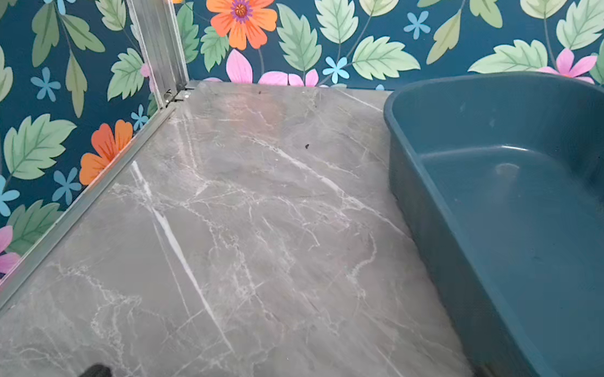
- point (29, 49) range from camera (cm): 30.1
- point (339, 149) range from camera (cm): 33.9
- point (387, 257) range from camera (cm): 24.5
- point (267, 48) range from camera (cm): 44.5
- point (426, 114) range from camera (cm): 30.0
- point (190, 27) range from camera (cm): 45.0
